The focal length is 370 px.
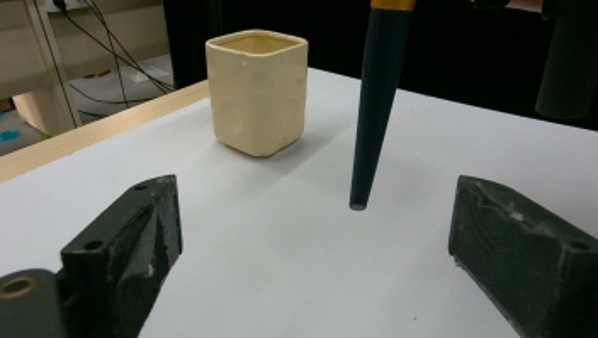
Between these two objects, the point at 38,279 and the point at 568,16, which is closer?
the point at 38,279

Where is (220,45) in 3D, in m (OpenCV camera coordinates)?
(-0.080, -0.124, 0.368)

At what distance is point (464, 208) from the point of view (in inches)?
3.72

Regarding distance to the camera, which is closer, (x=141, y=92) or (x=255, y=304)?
(x=255, y=304)

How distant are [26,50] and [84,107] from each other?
15.19 inches

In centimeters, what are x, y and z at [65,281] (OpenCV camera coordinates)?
(-4.3, 2.1, 6.6)

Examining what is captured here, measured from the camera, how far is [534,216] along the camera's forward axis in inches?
3.06

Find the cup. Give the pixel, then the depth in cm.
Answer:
[257, 90], 34.4 cm

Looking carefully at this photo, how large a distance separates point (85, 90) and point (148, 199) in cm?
191.2

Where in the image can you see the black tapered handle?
[372, 104]

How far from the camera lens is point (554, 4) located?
16.8 cm

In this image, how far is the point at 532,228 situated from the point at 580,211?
0.341m

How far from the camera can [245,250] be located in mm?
279

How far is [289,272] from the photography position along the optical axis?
264 millimetres

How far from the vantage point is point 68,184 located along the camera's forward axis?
1.109 feet

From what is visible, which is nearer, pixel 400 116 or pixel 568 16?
pixel 568 16

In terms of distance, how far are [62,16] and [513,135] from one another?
158.2 centimetres

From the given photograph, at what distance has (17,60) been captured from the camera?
1.315 metres

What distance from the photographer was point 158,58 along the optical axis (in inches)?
71.55
